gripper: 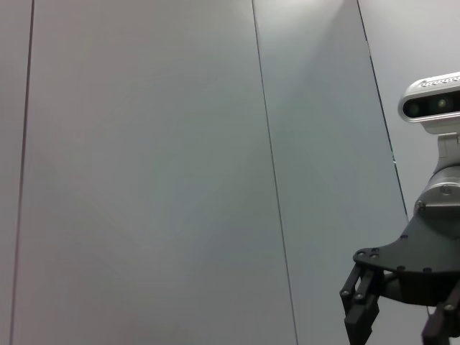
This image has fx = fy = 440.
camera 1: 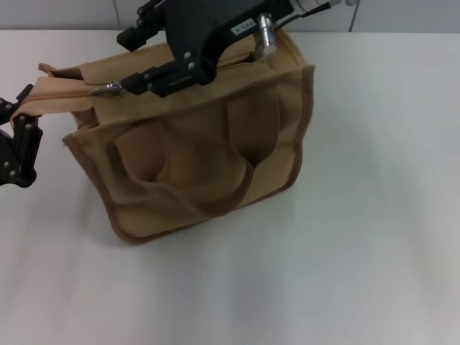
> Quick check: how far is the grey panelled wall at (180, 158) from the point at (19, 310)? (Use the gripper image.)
My estimate is 26.5 centimeters.
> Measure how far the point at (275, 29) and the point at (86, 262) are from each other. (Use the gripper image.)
Approximately 57.3 centimeters.
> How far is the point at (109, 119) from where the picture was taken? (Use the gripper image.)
54.9 centimeters or so.
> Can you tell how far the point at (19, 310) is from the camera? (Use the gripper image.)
41.6 centimeters from the camera.
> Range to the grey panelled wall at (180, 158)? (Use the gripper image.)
59.0 centimeters.
